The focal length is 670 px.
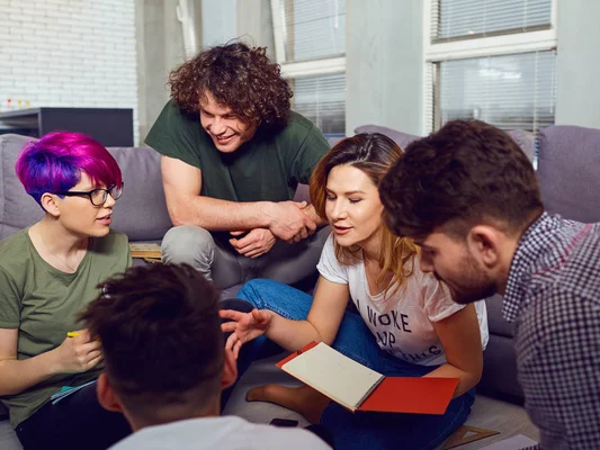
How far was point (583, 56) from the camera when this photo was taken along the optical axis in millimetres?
3207

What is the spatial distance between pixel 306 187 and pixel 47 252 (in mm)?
1500

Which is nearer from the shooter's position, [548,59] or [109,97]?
[548,59]

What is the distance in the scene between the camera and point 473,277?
112 cm

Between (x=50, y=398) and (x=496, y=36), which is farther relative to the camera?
(x=496, y=36)

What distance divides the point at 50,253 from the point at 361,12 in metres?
3.15

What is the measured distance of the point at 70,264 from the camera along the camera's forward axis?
6.00ft

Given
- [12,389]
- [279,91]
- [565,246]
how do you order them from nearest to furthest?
[565,246] → [12,389] → [279,91]

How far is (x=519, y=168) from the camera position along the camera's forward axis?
3.52 feet

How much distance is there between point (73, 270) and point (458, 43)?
304cm

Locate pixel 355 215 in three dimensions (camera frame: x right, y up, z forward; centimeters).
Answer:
(15, 3, 178)

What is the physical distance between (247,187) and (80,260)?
80 cm

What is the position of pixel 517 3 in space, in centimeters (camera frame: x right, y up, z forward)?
(123, 125, 376)

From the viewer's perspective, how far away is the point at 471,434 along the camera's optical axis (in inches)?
79.2

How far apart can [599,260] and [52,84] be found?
738 cm

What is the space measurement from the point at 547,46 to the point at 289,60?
8.46ft

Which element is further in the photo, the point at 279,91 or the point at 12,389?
the point at 279,91

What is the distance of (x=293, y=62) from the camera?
5559mm

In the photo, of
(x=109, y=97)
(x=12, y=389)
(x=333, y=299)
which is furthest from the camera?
(x=109, y=97)

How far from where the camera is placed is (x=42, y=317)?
5.68ft

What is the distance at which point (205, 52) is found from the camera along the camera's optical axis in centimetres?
242

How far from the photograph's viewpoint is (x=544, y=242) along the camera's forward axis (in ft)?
3.42

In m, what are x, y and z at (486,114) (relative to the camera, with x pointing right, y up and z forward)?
(1.14, 0.67, 4.05)
